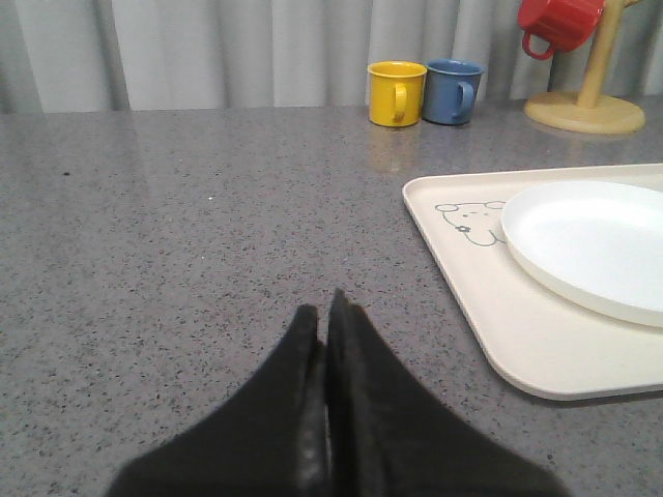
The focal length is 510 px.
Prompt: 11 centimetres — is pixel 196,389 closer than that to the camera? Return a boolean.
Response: false

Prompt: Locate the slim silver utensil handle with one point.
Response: can't see any slim silver utensil handle

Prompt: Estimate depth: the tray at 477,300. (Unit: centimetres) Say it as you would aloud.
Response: thirty-six centimetres

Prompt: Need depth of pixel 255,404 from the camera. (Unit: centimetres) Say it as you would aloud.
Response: eight centimetres

